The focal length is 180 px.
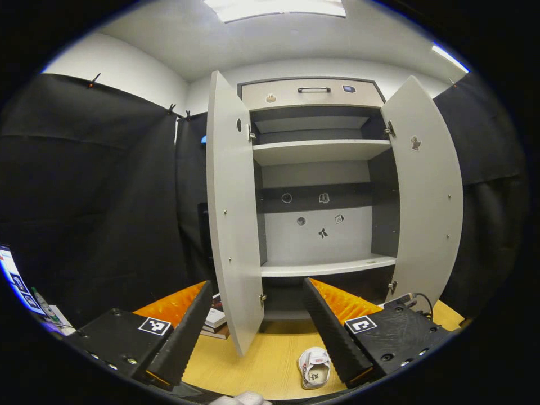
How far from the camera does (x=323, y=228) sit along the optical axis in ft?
2.440

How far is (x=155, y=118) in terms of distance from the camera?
0.853 meters

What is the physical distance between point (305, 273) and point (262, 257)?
202 mm

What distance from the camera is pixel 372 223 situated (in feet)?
2.338

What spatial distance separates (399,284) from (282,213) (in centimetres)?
56.2

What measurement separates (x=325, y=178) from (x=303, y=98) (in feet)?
1.269

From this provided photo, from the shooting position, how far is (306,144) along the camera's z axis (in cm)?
51.8

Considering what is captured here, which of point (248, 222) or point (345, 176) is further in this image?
point (345, 176)

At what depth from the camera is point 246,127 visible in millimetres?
469

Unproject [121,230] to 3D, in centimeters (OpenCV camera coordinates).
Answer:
(-71.7, 15.4, 64.4)

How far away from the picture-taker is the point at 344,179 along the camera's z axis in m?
0.730

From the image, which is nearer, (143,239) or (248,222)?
(248,222)

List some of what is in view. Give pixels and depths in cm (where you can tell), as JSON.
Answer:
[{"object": "cabinet", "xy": [319, 152], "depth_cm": 59.5}, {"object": "screen", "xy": [15, 278]}]

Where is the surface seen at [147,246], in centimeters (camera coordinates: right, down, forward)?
(-64.5, 26.4, 76.6)

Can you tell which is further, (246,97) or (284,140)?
(284,140)

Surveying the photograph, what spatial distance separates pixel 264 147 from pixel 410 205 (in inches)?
19.09

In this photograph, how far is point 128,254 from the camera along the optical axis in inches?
25.57

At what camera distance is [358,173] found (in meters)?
0.722
